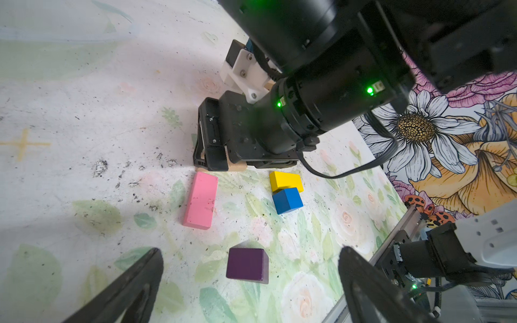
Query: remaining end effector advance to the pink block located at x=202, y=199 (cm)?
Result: 10.9 cm or so.
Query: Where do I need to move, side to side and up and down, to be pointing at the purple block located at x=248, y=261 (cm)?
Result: Roughly 0.2 cm left and 10.4 cm down.
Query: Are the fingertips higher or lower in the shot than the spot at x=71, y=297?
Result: In the shot, the fingertips appear higher than the spot at x=71, y=297.
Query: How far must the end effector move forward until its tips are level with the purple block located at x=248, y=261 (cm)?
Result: I'd say 7.1 cm.
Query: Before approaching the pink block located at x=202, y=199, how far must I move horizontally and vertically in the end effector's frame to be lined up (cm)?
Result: To center the pink block located at x=202, y=199 on the tool axis, the gripper moves 5.7 cm left and 5.1 cm down.
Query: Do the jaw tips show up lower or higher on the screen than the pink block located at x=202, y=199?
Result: The jaw tips are lower in the picture.
